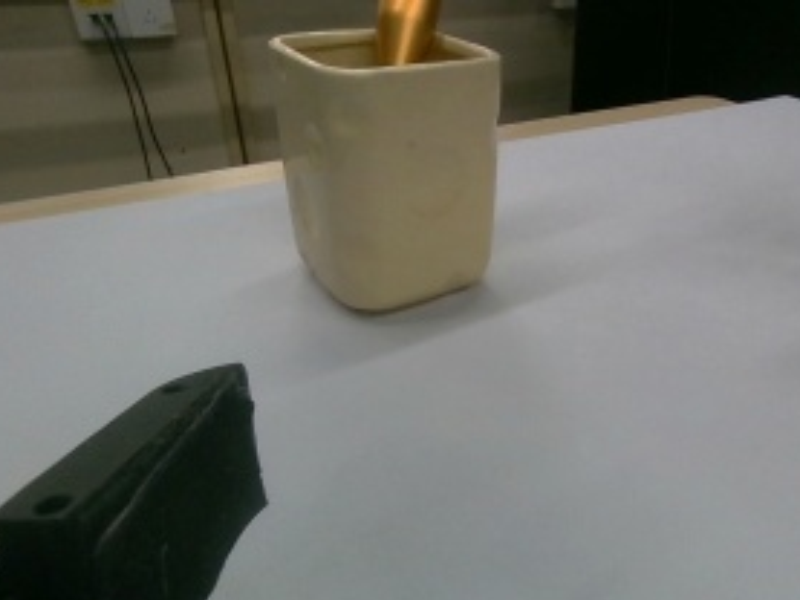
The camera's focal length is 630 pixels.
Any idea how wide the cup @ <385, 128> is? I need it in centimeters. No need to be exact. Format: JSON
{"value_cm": 10}
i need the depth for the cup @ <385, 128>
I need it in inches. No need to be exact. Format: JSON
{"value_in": 9}
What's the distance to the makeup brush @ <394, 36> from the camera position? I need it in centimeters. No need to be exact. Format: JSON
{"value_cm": 28}
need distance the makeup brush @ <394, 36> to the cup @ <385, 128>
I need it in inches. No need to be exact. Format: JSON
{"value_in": 3}
